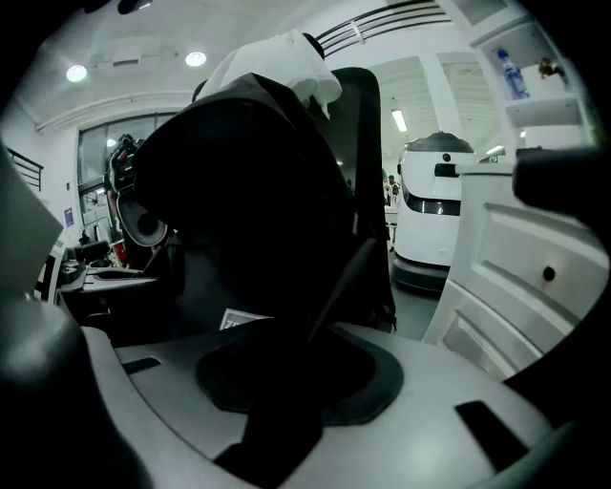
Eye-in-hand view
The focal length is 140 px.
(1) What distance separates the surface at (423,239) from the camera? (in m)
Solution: 0.780 m
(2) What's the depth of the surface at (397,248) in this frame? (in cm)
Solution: 96.0 cm
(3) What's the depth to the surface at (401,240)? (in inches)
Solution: 36.0 in
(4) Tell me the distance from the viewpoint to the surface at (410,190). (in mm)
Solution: 780 mm
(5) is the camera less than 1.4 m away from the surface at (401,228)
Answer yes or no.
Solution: Yes
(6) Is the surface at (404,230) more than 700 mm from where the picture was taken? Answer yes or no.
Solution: Yes
